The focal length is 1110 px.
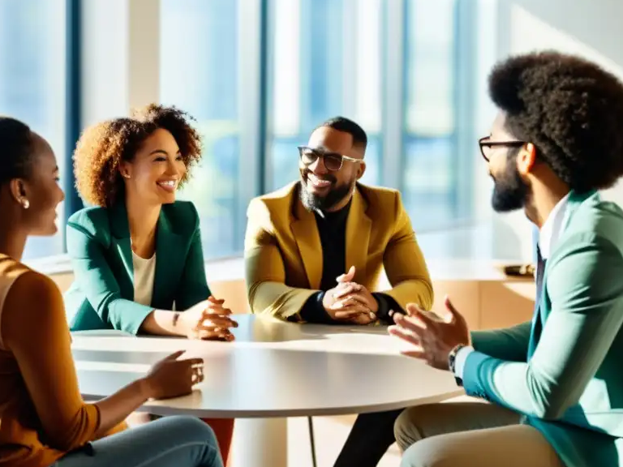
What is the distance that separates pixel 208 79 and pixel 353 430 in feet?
11.8

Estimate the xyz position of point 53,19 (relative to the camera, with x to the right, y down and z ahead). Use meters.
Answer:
(-1.26, -1.04, 5.40)

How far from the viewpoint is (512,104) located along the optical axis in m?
2.44

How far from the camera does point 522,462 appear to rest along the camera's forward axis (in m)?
2.36

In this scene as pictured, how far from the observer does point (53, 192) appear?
2.30 m

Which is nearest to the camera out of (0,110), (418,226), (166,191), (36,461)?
(36,461)

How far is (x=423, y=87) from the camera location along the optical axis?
29.8 feet

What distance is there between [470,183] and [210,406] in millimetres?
7629

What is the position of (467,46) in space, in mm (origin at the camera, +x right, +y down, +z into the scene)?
(1353, -1621, 9677)

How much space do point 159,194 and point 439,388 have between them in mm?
1377

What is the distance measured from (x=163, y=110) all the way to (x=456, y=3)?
598cm

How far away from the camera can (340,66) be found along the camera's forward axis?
314 inches

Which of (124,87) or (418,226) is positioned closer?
(124,87)

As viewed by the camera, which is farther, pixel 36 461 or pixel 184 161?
pixel 184 161

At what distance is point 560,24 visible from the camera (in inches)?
266

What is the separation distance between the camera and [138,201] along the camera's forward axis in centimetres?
356

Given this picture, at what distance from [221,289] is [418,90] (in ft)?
13.3

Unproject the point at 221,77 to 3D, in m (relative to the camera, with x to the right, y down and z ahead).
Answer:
(-0.53, -0.93, 6.58)

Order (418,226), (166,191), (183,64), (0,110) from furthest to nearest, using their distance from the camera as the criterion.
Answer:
(418,226), (183,64), (0,110), (166,191)

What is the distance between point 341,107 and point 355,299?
4.68 m

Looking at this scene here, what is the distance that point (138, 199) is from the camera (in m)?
3.56

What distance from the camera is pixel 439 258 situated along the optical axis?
728cm
